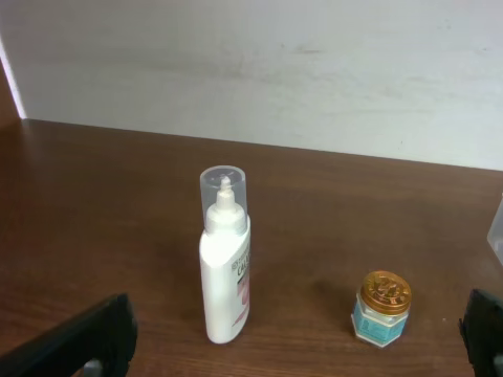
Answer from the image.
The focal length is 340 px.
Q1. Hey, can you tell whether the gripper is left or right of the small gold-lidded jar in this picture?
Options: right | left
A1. left

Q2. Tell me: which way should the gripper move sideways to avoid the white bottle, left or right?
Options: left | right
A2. right

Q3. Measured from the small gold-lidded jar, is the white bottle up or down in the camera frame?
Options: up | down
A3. up

